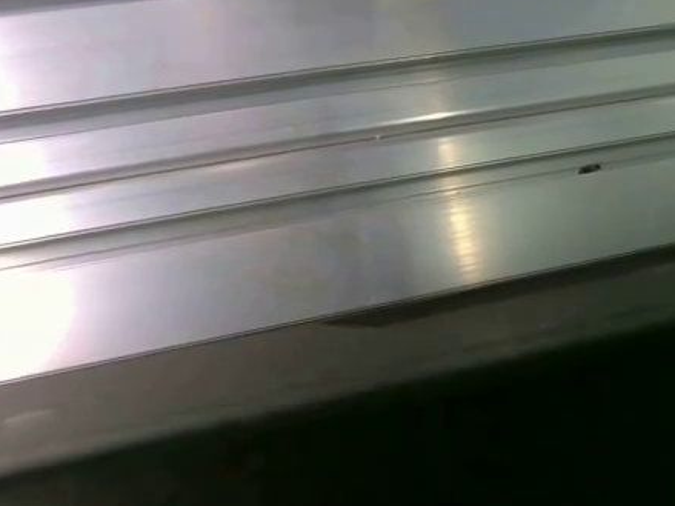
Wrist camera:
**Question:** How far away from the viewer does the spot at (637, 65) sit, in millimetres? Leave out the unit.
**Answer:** 222

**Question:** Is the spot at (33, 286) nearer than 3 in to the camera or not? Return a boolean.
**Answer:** false

